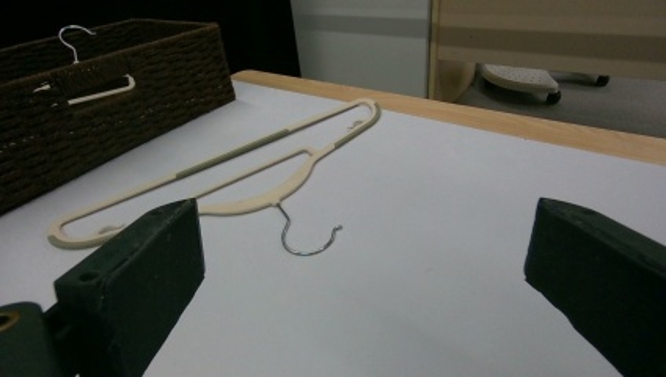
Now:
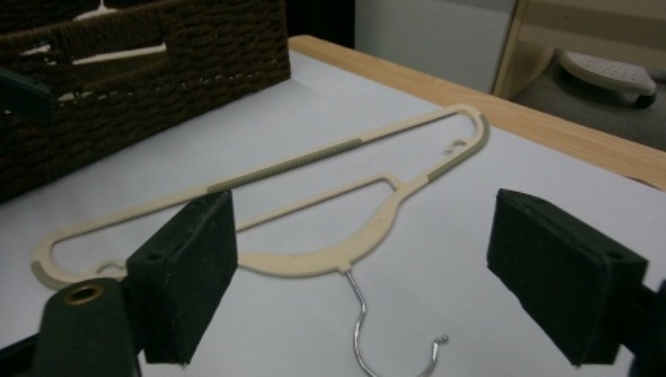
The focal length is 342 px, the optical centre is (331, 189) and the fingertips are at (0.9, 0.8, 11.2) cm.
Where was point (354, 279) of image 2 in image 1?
[283, 207]
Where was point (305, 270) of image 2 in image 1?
[248, 208]
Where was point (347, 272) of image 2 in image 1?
[278, 204]
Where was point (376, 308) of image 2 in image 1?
[298, 220]
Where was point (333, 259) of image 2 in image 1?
[268, 199]
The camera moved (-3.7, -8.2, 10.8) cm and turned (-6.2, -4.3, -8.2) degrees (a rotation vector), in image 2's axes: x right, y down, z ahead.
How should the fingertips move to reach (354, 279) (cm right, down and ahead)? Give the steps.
In image 1: (283, 207)
Lens distortion: small
Without the rotation = (283, 207) rotated by (6.2, 4.3, 8.2) degrees = (309, 165)
Disparity in y = 165 - 279 = -114 px
Pixels from centre = 165 - 189 = -24 px
Depth = (focal length * move down - pixels from centre * move ahead) / disparity = (342 * (-8.2) - (-24) * 10.8) / (-114) = (-2804.4 - (-259.2)) / (-114) = -2545.2 / (-114) = 22.3 cm
Right of the camera = (x - centre x) * depth / focal length = (354 - 331) * 22.3 / 342 = 1.5 cm
Down from the camera = (y - centre y) * depth / focal length = (279 - 189) * 22.3 / 342 = 5.9 cm
From the fingertips = (right, down, depth) - fingertips = (1.5, 5.9, 22.3) - (0.9, 0.8, 11.2) = (0.6, 5.1, 11.1) cm
Is that point where the fingertips would close? no
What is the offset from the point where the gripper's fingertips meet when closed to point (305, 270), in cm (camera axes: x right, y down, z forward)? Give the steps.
In image 1: (248, 208)
Lens distortion: small
Without the rotation = (248, 208) rotated by (6.2, 4.3, 8.2) degrees = (275, 161)
Disparity in y = 161 - 270 = -109 px
Pixels from centre = 161 - 189 = -28 px
Depth = (focal length * move down - pixels from centre * move ahead) / disparity = (342 * (-8.2) - (-28) * 10.8) / (-109) = (-2804.4 - (-302.4)) / (-109) = -2502 / (-109) = 23.0 cm
Right of the camera = (x - centre x) * depth / focal length = (305 - 331) * 23.0 / 342 = -1.7 cm
Down from the camera = (y - centre y) * depth / focal length = (270 - 189) * 23.0 / 342 = 5.4 cm
From the fingertips = (right, down, depth) - fingertips = (-1.7, 5.4, 23.0) - (0.9, 0.8, 11.2) = (-2.6, 4.6, 11.8) cm
Is that point where the fingertips would close? no
